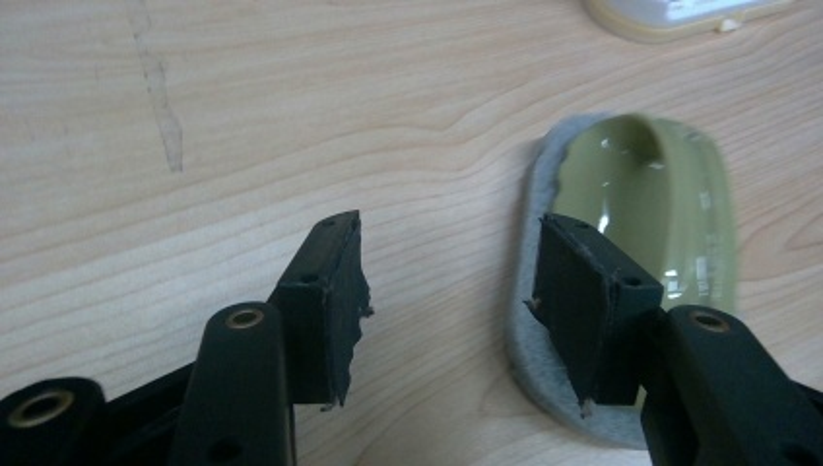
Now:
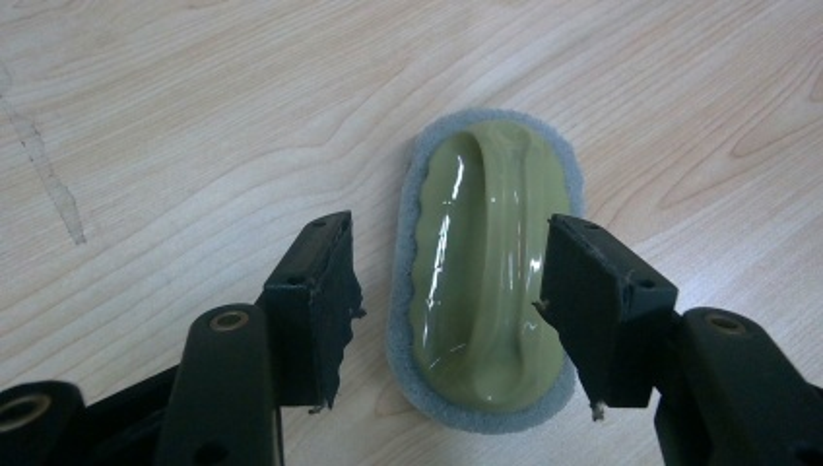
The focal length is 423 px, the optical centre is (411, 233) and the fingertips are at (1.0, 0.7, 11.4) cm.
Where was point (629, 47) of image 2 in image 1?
[739, 105]
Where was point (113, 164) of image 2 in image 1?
[229, 107]
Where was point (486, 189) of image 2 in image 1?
[667, 166]
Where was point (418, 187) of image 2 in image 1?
[555, 168]
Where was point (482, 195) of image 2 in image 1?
[653, 175]
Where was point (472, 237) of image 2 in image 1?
[627, 223]
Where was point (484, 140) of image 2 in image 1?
[648, 117]
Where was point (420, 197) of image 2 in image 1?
[558, 176]
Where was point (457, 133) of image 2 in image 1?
[600, 121]
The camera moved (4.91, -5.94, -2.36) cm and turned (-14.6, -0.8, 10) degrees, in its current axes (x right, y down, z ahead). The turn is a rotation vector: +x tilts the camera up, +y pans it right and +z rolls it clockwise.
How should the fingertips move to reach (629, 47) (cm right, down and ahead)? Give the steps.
Match in image 1: (739, 105)
Lens distortion: small
Corrected for the turn = (739, 105) rotated by (14.6, 0.8, -10) degrees = (755, -96)
Disparity in y = -96 - 47 = -143 px
Pixels from centre = -96 - 233 = -329 px
Depth = (focal length * move down - pixels from centre * move ahead) / disparity = (423 * (-5.94) - (-329) * (-2.36)) / (-143) = (-2512.62 - 776.44) / (-143) = -3289.06 / (-143) = 23.0 cm
Right of the camera: about 12.0 cm
Down from the camera: about -10.2 cm
From the fingertips = (right, down, depth) - fingertips = (12.0, -10.2, 23.0) - (1.0, 0.7, 11.4) = (11.0, -10.9, 11.6) cm
Is that point where the fingertips would close? no
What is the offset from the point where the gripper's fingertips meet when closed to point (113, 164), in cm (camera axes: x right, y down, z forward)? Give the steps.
Match in image 1: (229, 107)
Lens distortion: small
Corrected for the turn = (229, 107) rotated by (14.6, 0.8, -10) degrees = (186, 18)
Disparity in y = 18 - 164 = -146 px
Pixels from centre = 18 - 233 = -215 px
Depth = (focal length * move down - pixels from centre * move ahead) / disparity = (423 * (-5.94) - (-215) * (-2.36)) / (-146) = (-2512.62 - 507.4) / (-146) = -3020.02 / (-146) = 20.7 cm
Right of the camera: about -14.8 cm
Down from the camera: about -3.4 cm
From the fingertips = (right, down, depth) - fingertips = (-14.8, -3.4, 20.7) - (1.0, 0.7, 11.4) = (-15.8, -4.1, 9.3) cm
Is that point where the fingertips would close? no
